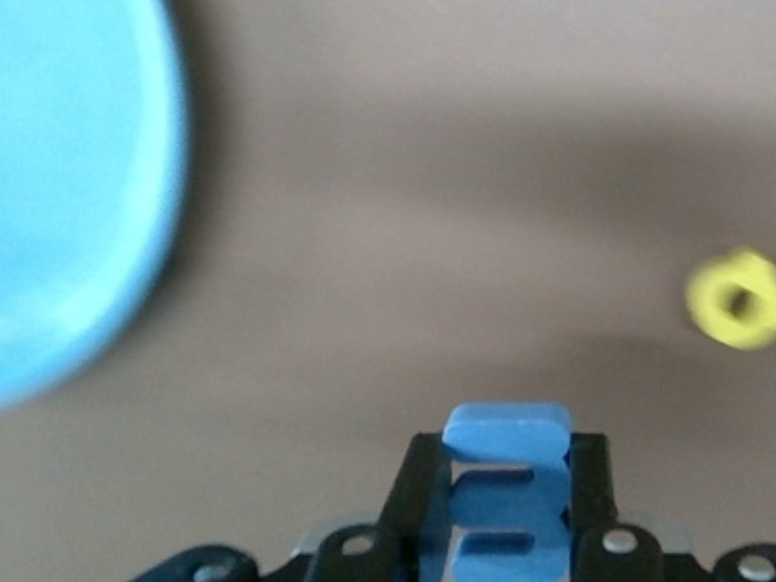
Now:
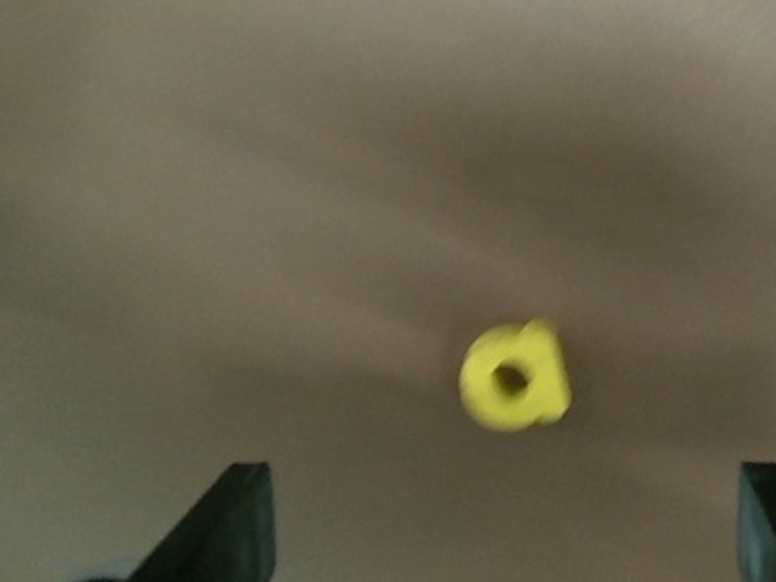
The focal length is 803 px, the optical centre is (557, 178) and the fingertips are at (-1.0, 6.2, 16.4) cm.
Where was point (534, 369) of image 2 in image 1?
[753, 288]
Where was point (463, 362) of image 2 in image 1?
[688, 298]
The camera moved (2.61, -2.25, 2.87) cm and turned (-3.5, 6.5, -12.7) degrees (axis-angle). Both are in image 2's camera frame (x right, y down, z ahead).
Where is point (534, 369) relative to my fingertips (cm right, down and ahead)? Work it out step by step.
In image 1: (753, 288)
Lens distortion: small
With the camera's turn undone = (753, 288) rotated by (3.5, -6.5, 12.7) degrees = (636, 266)
Shift in y = 266 − 369 = -103 px
Pixels from centre = 266 − 178 = 88 px
Depth = (focal length × move down − pixels from centre × move ahead) ÷ shift = (803 × (-2.25) − 88 × 2.87) ÷ (-103) = (-1806.75 − 252.56) ÷ (-103) = -2059.31 ÷ (-103) = 20.0 cm
Right of the camera = (x − centre x) × depth ÷ focal length = (534 − 557) × 20.0 ÷ 803 = -0.6 cm
Down from the camera = (y − centre y) × depth ÷ focal length = (369 − 178) × 20.0 ÷ 803 = 4.8 cm
Offset = (right, down, depth) − fingertips = (-0.6, 4.8, 20.0) − (-1.0, 6.2, 16.4) = (0.4, -1.4, 3.6) cm
Is that point where the fingertips would close? no
